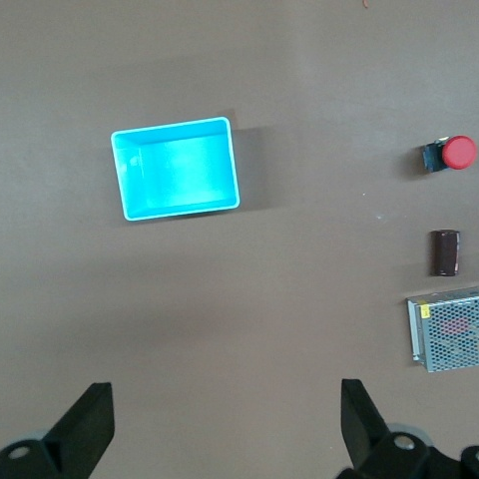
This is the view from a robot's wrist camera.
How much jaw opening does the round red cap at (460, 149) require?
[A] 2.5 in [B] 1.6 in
[B]
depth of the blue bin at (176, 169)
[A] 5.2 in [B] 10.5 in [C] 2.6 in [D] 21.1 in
[D]
